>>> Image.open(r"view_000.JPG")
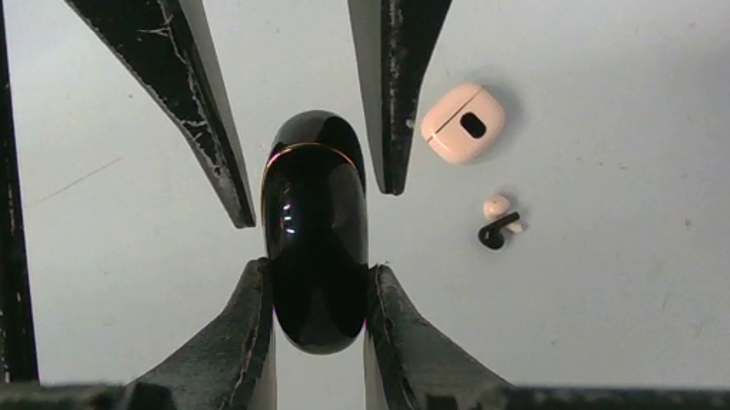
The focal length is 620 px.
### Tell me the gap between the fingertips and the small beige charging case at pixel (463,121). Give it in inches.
11.2 in, roughly.

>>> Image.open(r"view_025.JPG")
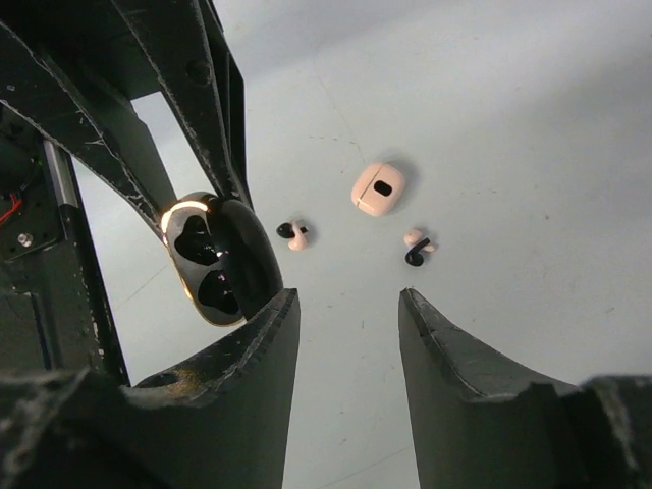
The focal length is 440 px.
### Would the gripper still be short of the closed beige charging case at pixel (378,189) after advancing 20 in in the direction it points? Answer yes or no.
no

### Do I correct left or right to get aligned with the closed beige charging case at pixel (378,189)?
Right!

